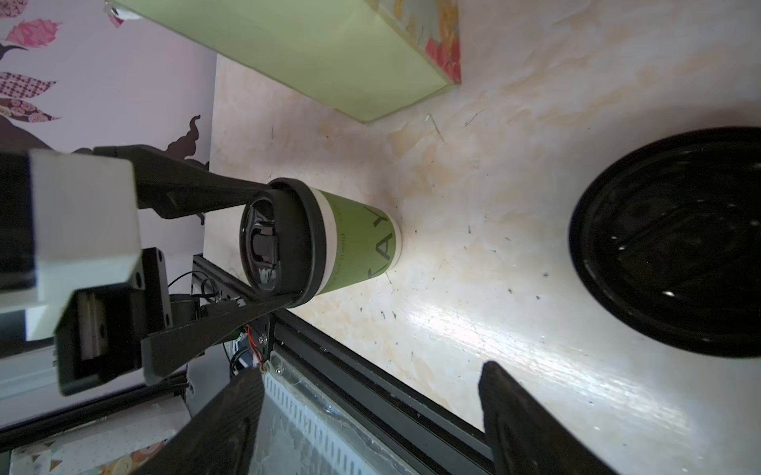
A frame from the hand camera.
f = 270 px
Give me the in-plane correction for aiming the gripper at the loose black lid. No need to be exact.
Right by 151 mm / up by 20 mm
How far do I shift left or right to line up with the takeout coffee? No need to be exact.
Left by 9 mm
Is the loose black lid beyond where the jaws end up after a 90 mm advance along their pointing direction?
No
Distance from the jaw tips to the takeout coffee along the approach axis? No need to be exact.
107 mm
